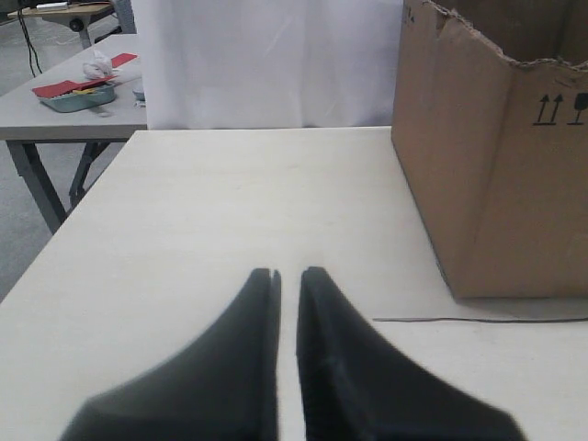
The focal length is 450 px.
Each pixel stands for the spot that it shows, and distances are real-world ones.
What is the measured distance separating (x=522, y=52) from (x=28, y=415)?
0.581 meters

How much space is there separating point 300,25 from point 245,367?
611 mm

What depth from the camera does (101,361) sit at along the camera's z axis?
34.4 cm

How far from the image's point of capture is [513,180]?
28.8 centimetres

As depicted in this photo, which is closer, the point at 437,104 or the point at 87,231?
the point at 437,104

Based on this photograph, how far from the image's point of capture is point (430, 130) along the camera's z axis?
416 mm

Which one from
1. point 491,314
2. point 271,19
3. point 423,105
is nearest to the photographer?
point 491,314

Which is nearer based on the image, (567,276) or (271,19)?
(567,276)

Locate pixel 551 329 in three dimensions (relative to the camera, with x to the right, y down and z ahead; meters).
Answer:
(0.188, 0.093, 0.330)

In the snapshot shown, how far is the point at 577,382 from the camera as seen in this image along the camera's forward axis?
0.959 feet

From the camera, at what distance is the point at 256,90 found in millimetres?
669

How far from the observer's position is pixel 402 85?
529 mm

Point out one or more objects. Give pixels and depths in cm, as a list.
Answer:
- grey side table (62, 118): 85.6 cm
- plain box (495, 166): 28.4 cm

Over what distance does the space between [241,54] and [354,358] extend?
62.2 cm

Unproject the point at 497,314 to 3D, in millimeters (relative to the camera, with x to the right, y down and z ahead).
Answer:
(156, 87, 346)

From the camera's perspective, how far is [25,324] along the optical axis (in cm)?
38.2

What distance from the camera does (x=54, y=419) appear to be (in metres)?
0.310

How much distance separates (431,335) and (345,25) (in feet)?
1.434
